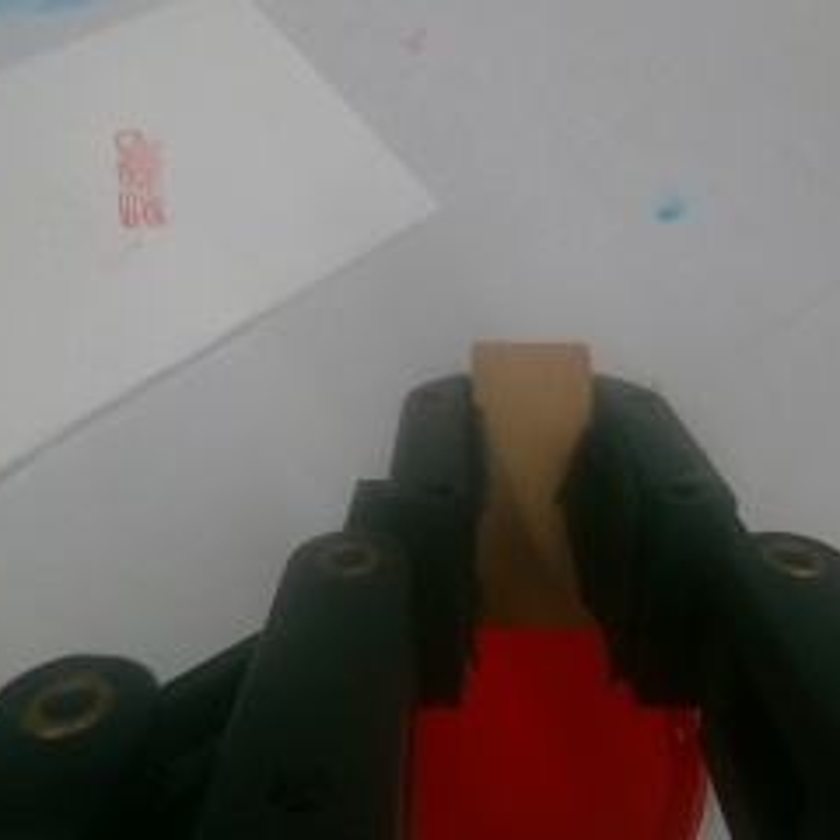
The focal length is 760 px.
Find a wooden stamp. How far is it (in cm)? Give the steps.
Position in the image: (526, 474)
Endpoints: (533, 344), (533, 628)
Size in the image = 628 - 344 = 284 px
Actual size ≈ 3.6 cm
Distance from the camera = focal length × actual size / size in the image = 760 × 3.6 / 284 = 9.6 cm
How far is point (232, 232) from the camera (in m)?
0.201
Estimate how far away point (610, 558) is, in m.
0.085
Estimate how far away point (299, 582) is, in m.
0.069
